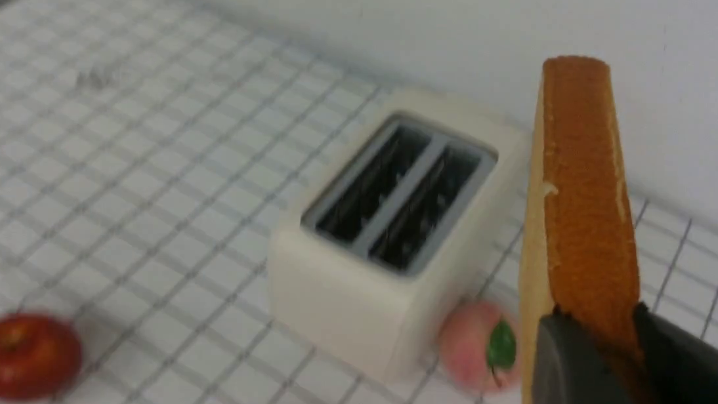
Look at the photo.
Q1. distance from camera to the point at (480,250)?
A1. 47.6cm, roughly.

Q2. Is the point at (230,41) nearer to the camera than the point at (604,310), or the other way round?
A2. The closer one is the point at (604,310).

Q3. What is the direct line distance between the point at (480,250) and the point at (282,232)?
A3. About 16.8cm.

